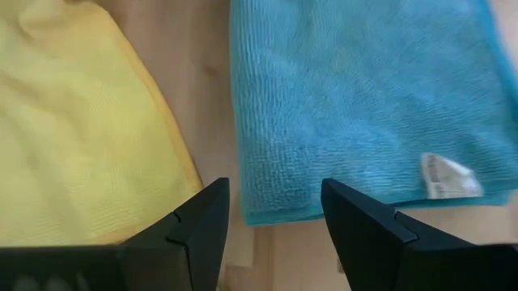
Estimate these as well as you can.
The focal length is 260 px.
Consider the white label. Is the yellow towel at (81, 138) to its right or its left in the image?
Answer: Left.
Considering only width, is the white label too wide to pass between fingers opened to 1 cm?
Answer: Yes.
